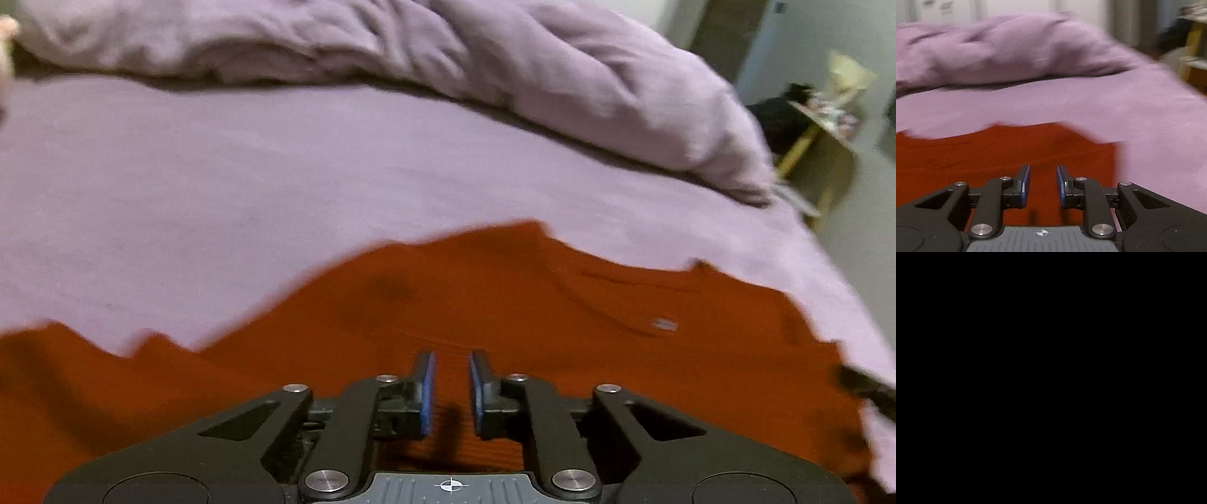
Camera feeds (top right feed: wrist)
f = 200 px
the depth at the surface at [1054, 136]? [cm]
26.1 centimeters.
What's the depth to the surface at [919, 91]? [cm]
54.9 centimeters.
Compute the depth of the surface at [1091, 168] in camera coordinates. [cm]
21.4 centimeters.
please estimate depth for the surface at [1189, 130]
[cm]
26.4 centimeters.
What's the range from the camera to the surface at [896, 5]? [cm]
156.3 centimeters.
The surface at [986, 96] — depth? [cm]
44.4 centimeters.
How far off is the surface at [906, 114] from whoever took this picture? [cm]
40.9 centimeters.
